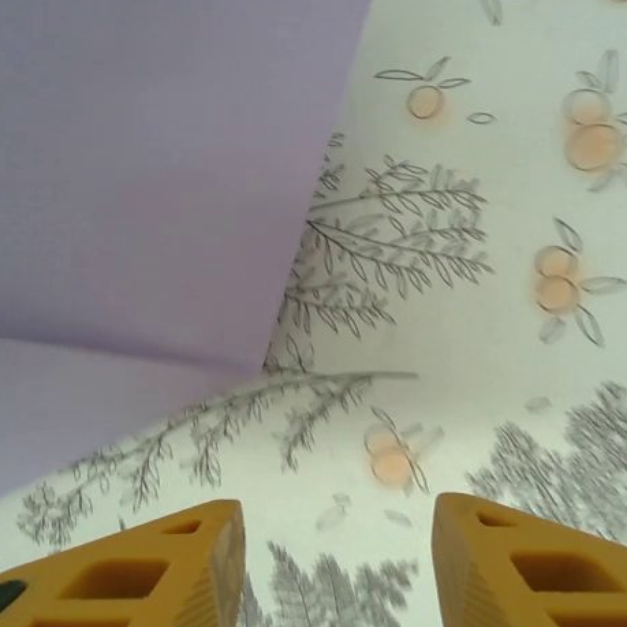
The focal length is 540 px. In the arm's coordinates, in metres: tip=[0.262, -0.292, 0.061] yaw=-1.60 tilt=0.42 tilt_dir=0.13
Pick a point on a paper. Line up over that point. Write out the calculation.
Paper: at (109, 152)
Where the gripper would land: (351, 447)
Error right in the image: about -0.061 m
Error up in the image: about 0.079 m
Image right, in the arm's axes = (cos(yaw), sin(yaw)) = (cos(-1.60), sin(-1.60)) = (-0.029, -1.000)
Image up, in the arm's axes = (-sin(yaw), cos(yaw)) = (1.000, -0.029)
Move = error right * image right + error up * image up = -0.061 * (-0.029, -1.000) + 0.079 * (1.000, -0.029) = (0.081, 0.059) m
New position = tip + move = (0.262, -0.292) + (0.081, 0.059) = (0.343, -0.233) m
Length of the move = sqrt(0.081^2 + 0.059^2) = 0.100 m
Lined up already (within 0.02 m)? 0.100 >= 0.02, so no
